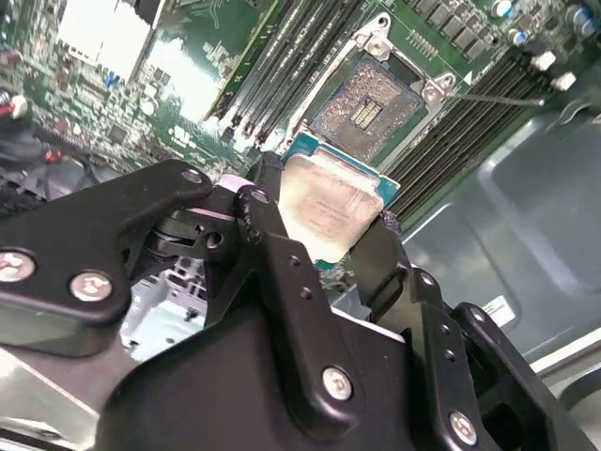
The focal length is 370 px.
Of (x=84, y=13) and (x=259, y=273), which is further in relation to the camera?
(x=84, y=13)

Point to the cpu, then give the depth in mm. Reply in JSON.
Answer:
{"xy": [329, 199], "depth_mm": 143}

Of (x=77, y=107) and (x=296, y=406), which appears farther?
(x=77, y=107)

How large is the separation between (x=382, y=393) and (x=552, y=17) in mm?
245

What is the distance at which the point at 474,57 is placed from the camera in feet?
0.72

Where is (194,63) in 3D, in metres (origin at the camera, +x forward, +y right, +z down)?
(0.233, -0.065, -0.101)

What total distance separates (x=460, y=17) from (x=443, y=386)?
21.6 centimetres

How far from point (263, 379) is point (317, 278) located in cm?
2.7

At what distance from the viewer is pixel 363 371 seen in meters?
0.08

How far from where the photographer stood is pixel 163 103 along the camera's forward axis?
0.813 ft

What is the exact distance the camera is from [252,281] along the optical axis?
8.9 centimetres

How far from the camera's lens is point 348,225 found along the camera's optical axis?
149mm

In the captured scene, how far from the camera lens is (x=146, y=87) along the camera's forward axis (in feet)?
0.79

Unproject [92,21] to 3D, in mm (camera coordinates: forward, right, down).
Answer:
(213, -119, -117)

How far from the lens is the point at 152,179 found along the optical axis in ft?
0.30

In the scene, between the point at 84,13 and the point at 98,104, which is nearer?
the point at 84,13

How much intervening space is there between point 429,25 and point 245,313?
0.702ft

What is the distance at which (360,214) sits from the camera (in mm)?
146
